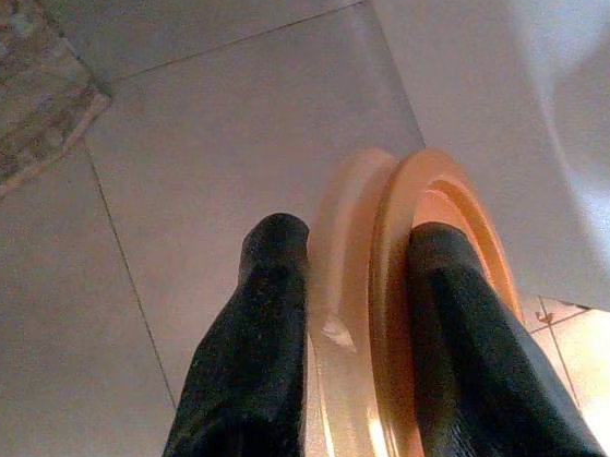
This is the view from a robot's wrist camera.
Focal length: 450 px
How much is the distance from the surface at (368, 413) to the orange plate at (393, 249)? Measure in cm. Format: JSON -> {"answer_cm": 3.0}
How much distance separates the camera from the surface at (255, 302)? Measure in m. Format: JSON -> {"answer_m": 0.068}
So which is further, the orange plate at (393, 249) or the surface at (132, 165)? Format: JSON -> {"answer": "surface at (132, 165)"}
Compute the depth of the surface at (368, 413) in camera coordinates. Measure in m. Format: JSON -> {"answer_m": 0.077}
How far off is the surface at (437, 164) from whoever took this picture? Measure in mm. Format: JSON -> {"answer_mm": 126}
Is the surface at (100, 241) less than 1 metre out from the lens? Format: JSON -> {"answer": true}
